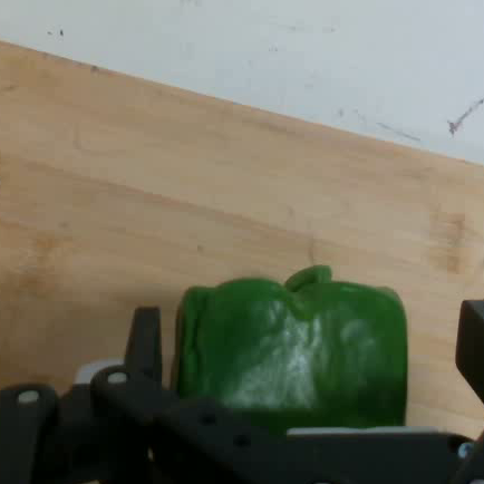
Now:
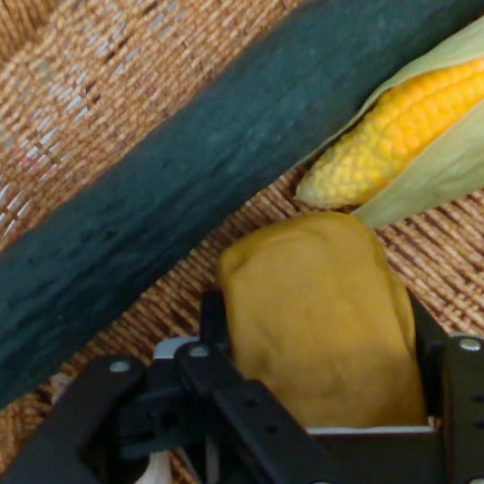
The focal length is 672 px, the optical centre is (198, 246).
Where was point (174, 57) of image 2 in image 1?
out of view
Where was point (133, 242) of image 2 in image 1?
out of view
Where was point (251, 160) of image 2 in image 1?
out of view
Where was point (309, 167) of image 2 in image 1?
out of view
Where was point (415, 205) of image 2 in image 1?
out of view
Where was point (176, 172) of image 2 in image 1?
out of view
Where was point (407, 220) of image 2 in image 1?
out of view
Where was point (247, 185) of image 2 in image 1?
out of view
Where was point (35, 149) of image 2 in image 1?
out of view
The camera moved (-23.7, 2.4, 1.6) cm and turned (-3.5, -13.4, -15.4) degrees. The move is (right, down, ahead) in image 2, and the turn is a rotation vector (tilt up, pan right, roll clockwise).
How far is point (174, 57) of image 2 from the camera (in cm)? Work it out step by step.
In image 1: out of view, so can't triangulate
Depth by eye ≈ 25.4 cm
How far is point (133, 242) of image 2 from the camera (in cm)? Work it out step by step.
In image 1: out of view, so can't triangulate
Depth by eye ≈ 18.9 cm
